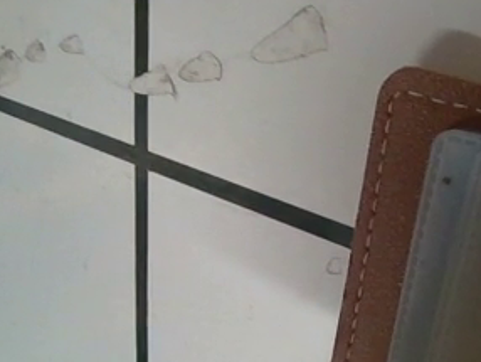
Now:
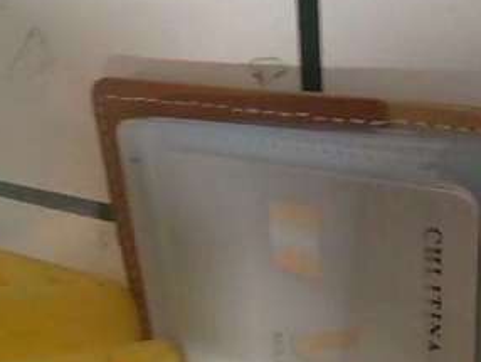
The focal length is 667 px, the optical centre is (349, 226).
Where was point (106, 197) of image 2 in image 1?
[352, 218]
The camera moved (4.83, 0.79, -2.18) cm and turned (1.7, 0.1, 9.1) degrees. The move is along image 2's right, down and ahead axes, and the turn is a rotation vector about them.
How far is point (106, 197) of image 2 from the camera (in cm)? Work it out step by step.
In image 1: (352, 218)
Lens distortion: small
With the camera's turn undone = (352, 218) rotated by (-1.7, -0.1, -9.1) degrees = (351, 237)
Shift in x = 351 - 106 = 245 px
Pixels from centre = 351 - 349 = 2 px
Depth = (focal length · move right - pixels from centre · move ahead) / shift = (667 · 4.83 - 2 · (-2.18)) / 245 = (3221.61 - (-4.36)) / 245 = 3225.97 / 245 = 13.2 cm
